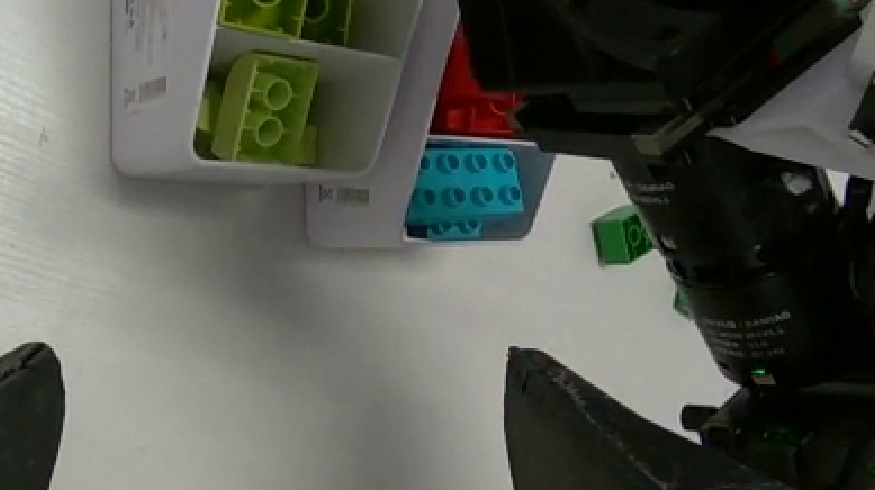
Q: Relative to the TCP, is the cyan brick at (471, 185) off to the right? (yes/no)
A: Yes.
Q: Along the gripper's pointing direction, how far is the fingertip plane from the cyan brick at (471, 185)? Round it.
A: 8in.
